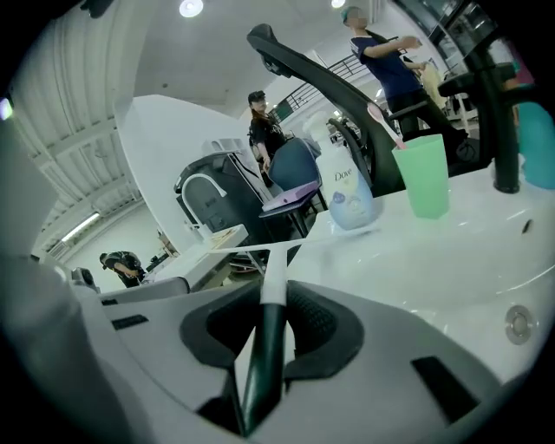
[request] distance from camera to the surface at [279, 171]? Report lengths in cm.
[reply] 104.5 centimeters
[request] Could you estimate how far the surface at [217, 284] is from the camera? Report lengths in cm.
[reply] 47.5 centimeters
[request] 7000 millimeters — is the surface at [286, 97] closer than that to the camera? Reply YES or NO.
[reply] YES
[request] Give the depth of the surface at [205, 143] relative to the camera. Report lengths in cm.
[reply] 203.6 centimeters
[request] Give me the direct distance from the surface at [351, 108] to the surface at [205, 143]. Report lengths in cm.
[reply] 260.3 centimeters
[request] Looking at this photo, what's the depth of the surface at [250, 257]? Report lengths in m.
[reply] 0.589 meters
